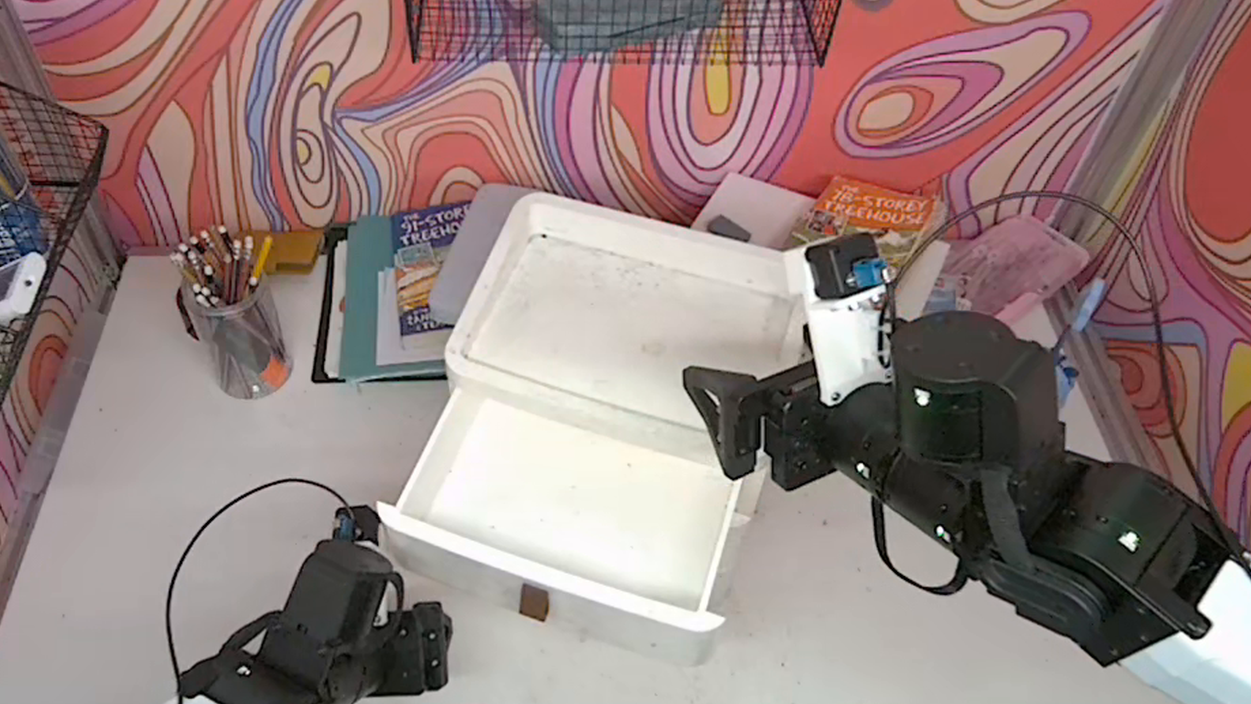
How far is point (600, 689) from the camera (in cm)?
88.7
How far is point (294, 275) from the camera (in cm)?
119.7
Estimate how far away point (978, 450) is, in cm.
47.3
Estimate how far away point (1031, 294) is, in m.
1.16
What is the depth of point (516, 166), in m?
1.18
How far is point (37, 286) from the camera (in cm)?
74.4
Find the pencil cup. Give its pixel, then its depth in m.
(221, 271), 1.003 m
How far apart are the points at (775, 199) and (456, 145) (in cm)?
37.5
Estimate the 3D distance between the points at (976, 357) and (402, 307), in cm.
73.8
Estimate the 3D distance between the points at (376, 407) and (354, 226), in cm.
25.4
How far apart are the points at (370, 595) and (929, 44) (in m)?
0.81
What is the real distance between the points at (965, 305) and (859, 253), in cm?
65.5
